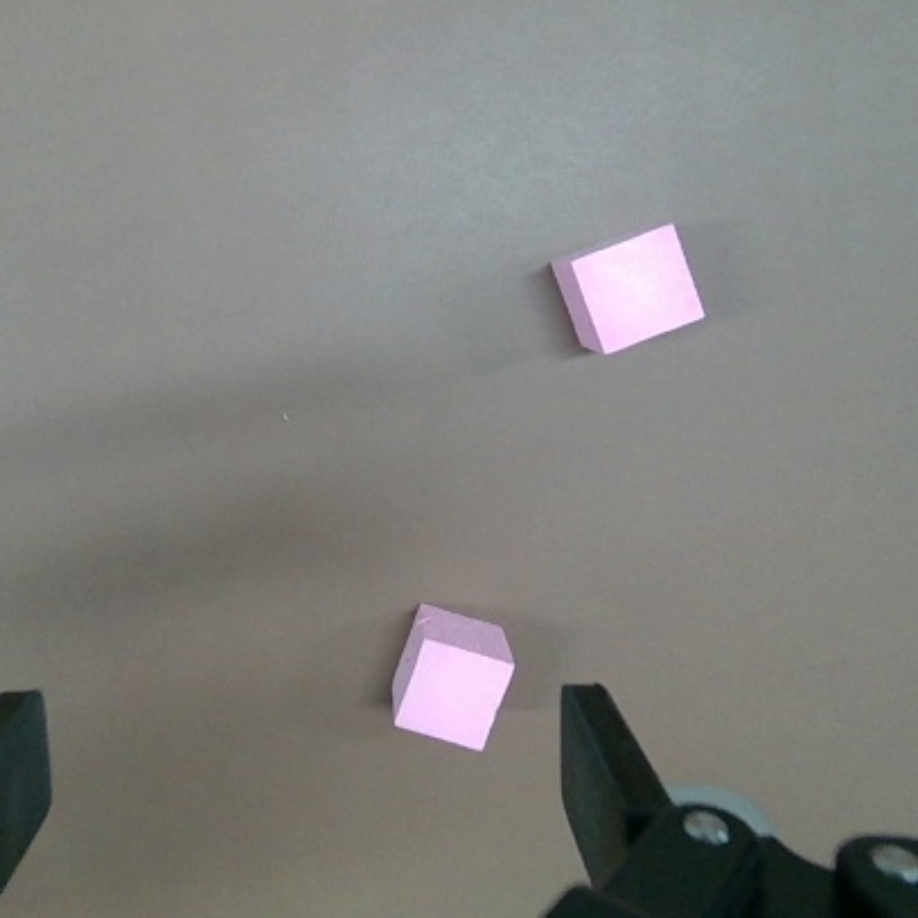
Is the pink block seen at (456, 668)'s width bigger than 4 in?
no
